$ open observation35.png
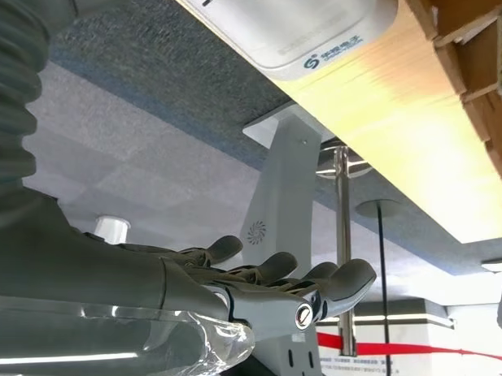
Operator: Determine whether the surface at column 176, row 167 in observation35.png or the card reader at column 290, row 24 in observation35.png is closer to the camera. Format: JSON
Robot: {"value": "card reader at column 290, row 24 in observation35.png"}
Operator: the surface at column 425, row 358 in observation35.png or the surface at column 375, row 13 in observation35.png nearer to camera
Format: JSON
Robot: {"value": "surface at column 375, row 13 in observation35.png"}
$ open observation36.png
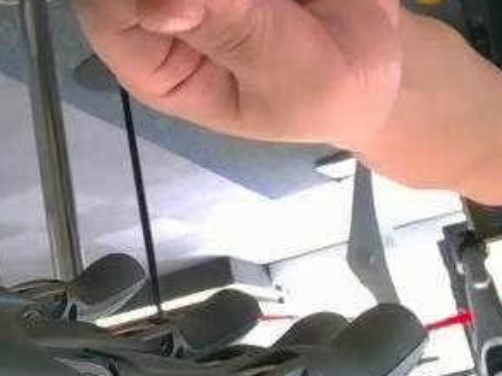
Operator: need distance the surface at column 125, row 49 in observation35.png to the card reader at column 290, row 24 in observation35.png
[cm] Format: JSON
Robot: {"value_cm": 128}
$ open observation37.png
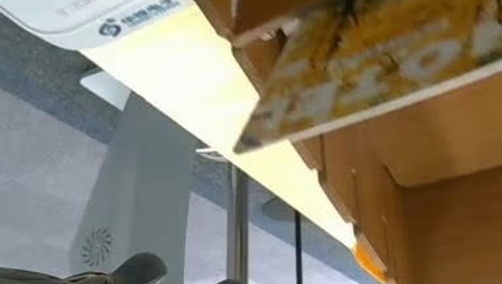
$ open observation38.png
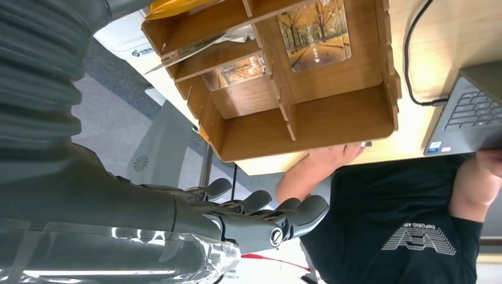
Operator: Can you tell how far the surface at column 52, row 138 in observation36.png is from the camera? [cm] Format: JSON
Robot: {"value_cm": 156}
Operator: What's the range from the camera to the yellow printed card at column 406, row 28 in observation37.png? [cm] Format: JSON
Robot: {"value_cm": 11}
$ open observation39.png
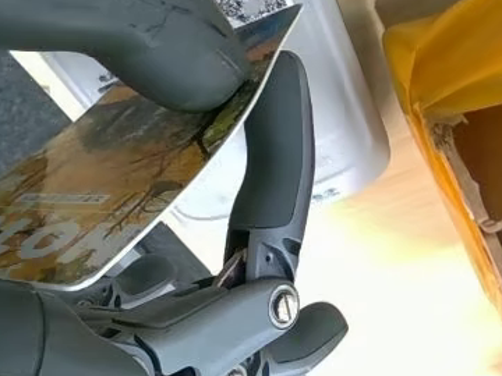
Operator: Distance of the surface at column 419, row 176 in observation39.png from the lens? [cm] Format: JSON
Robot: {"value_cm": 28}
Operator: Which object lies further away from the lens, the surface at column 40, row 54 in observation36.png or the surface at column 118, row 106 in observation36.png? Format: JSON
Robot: {"value": "surface at column 118, row 106 in observation36.png"}
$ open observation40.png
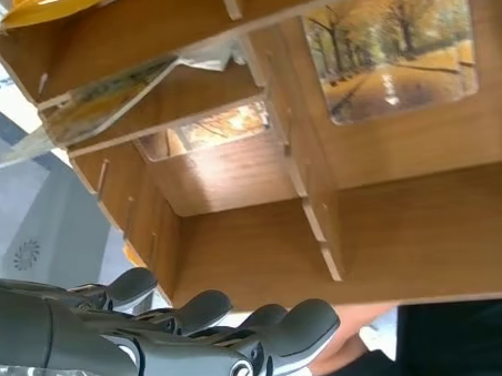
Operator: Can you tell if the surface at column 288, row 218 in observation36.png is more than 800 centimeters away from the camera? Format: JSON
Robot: {"value": false}
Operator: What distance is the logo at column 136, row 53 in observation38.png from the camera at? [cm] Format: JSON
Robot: {"value_cm": 32}
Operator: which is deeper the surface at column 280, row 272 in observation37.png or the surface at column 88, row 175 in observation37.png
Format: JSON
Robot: {"value": "surface at column 280, row 272 in observation37.png"}
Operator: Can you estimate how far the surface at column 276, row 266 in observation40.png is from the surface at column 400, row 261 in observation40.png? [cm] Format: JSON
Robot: {"value_cm": 6}
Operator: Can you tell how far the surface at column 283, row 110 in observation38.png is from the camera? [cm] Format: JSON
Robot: {"value_cm": 25}
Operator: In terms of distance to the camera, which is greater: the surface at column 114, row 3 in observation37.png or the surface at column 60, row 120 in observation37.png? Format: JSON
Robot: {"value": "surface at column 60, row 120 in observation37.png"}
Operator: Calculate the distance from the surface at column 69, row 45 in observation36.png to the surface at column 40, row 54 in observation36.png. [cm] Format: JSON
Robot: {"value_cm": 62}
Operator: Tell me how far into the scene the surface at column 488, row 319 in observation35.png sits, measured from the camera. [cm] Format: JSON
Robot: {"value_cm": 449}
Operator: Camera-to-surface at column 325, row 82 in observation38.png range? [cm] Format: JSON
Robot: {"value_cm": 28}
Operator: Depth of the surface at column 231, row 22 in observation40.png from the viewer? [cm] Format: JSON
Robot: {"value_cm": 17}
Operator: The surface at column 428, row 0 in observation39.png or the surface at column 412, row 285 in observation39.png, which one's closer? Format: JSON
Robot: {"value": "surface at column 428, row 0 in observation39.png"}
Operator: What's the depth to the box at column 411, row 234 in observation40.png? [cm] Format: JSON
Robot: {"value_cm": 23}
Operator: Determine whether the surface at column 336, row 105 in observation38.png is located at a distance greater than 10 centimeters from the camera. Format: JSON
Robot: {"value": true}
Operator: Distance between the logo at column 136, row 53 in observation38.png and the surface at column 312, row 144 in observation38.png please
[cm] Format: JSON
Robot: {"value_cm": 24}
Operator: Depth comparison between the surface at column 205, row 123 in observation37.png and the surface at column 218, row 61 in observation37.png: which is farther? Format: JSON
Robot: {"value": "surface at column 205, row 123 in observation37.png"}
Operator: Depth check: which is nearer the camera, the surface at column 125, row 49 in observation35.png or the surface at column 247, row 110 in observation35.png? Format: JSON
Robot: {"value": "surface at column 125, row 49 in observation35.png"}
